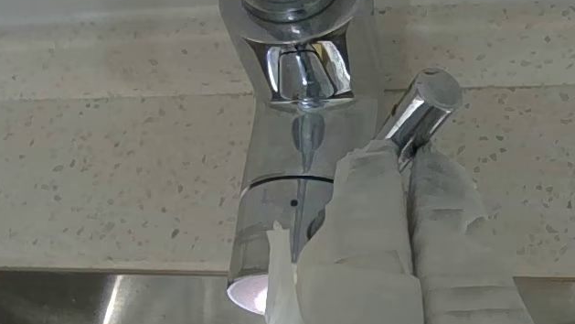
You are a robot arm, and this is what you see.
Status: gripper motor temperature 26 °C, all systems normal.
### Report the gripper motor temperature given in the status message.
The gripper motor temperature is 26 °C.

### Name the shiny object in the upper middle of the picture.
A chrome faucet

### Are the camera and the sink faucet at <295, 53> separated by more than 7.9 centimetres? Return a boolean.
True

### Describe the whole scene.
A chrome faucet stands in front of a pale speckled surface, with a strip of shiny metal along the bottom. Whitish, wrapped-looking gripper fingers reach up from the lower edge toward a short metal handle on the right side of the faucet.

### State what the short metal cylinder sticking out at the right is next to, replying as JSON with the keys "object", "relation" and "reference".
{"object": "short metal cylinder", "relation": "next to", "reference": "faucet body"}

